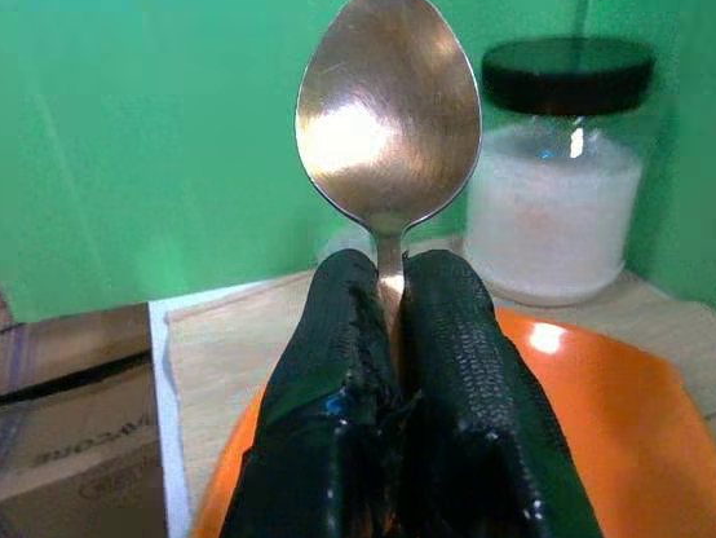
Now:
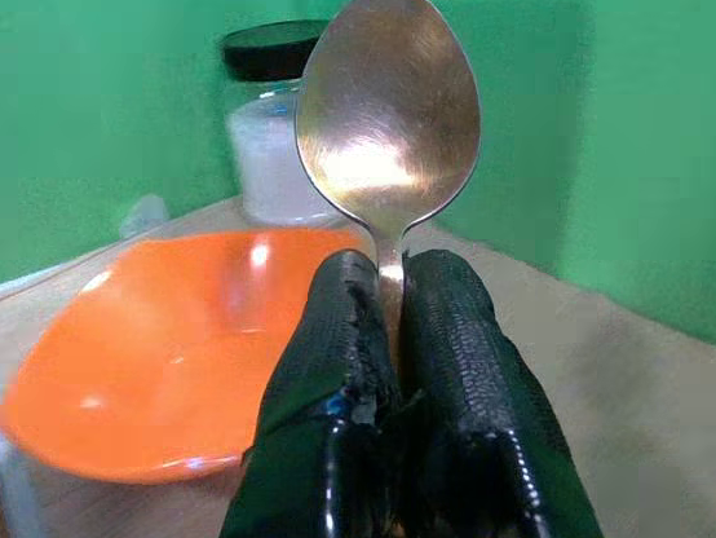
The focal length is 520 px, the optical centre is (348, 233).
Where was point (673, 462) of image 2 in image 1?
out of view
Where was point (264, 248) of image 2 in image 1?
hidden
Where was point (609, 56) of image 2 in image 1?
out of view
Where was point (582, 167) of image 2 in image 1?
out of view
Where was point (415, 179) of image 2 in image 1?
moved
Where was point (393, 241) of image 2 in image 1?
moved
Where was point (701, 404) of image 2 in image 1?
out of view
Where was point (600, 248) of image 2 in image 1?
out of view
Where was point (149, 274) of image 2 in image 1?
hidden
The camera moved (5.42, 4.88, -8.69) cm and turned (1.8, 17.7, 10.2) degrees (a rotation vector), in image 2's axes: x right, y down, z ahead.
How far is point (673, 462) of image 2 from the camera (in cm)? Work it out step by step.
Same point in image 1: out of view, so can't triangulate
Estimated depth ≈ 24.7 cm
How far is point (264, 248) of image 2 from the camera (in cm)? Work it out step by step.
Same point in image 1: hidden, so can't triangulate
Estimated depth ≈ 34.7 cm
